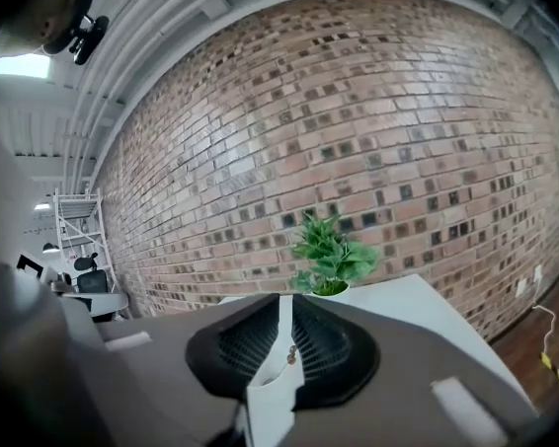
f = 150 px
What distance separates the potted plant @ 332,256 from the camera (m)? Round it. Around 0.34 m.
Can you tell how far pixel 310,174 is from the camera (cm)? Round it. Its depth is about 48 cm.
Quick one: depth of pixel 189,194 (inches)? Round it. Maybe 26 in.
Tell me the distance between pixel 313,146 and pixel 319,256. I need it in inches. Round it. Roughly 14 in.
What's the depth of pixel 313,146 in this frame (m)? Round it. Roughly 0.46 m.
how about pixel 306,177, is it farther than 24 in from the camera No.
